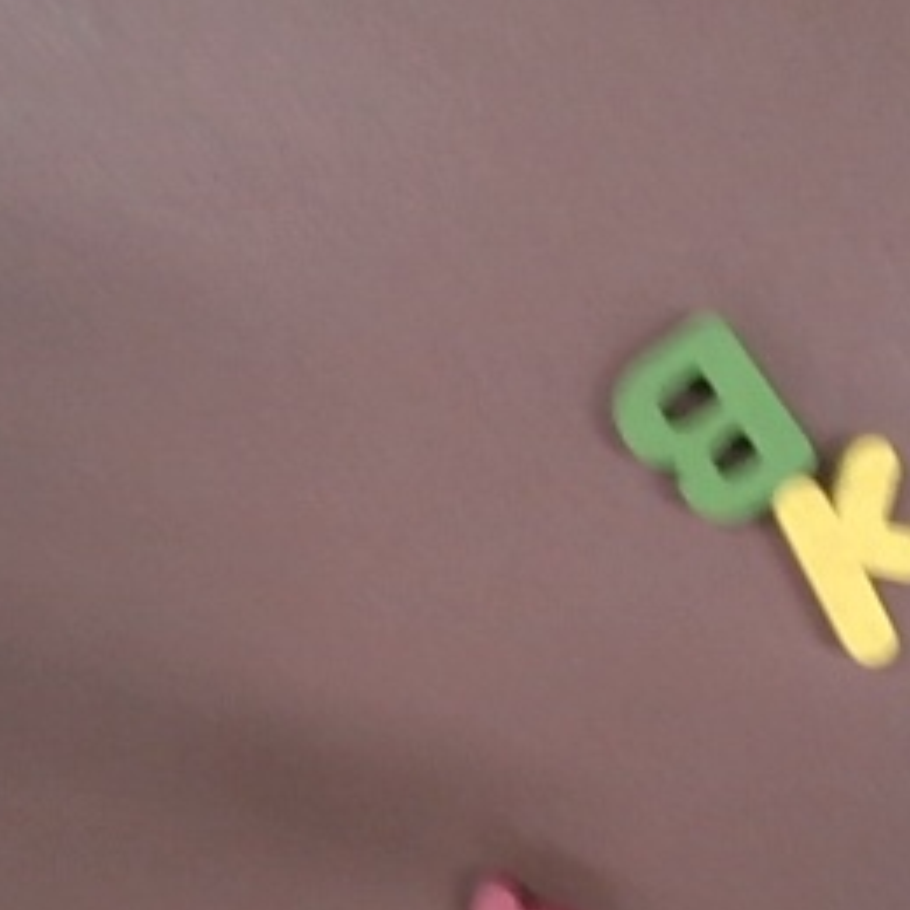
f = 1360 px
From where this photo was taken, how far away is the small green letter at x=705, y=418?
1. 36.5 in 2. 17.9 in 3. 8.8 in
3
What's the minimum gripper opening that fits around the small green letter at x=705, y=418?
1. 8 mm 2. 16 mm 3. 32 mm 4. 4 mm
3
